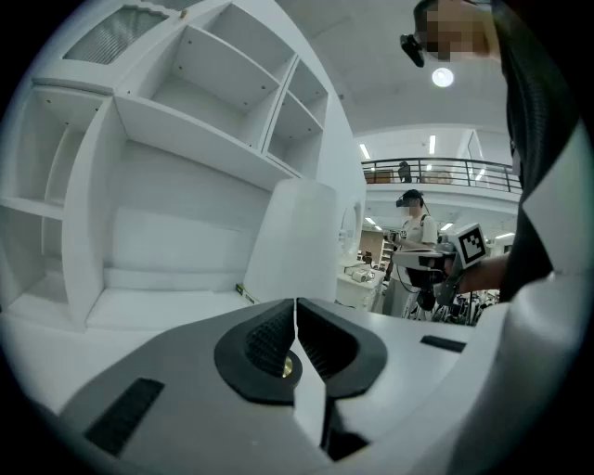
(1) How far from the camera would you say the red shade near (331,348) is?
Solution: I can't answer that: there isn't a red shade in the photo.
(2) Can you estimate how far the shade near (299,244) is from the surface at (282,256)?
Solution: Going straight from the surface at (282,256) to the shade near (299,244) covers 26 mm.
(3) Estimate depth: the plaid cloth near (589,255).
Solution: This photo doesn't show any plaid cloth.
